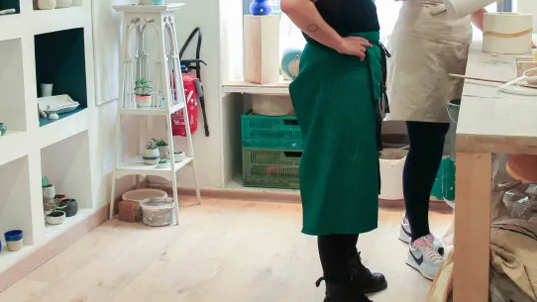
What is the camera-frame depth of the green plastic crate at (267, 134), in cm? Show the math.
Opposite edges: (240, 130), (301, 133)
Physical span across the line of sight ≈ 31.7 cm
Span in the image = √((301 - 240)² + (133 - 130)²) = 61 px
Focal length ≈ 820 px
Distance from the camera = focal length · physical span / span in the image = 820 · 31.7 / 61 = 426.1 cm
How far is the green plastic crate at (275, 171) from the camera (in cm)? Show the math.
Opposite edges: (241, 167), (299, 167)
Physical span across the line of sight ≈ 30.1 cm
Span in the image = 299 - 241 = 58 px
Distance from the camera = focal length · physical span / span in the image = 820 · 30.1 / 58 = 425.6 cm
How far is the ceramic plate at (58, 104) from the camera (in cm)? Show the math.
Opposite edges: (37, 107), (79, 103)
Physical span across the line of sight ≈ 18.2 cm
Span in the image = √((79 - 37)² + (107 - 103)²) = 42 px
Distance from the camera = focal length · physical span / span in the image = 820 · 18.2 / 42 = 355.3 cm
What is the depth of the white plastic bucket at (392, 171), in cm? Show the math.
Opposite edges: (394, 147), (389, 200)
Physical span across the line of sight ≈ 25.4 cm
Span in the image = √((394 - 389)² + (200 - 147)²) = 53 px
Distance from the camera = focal length · physical span / span in the image = 820 · 25.4 / 53 = 393.0 cm
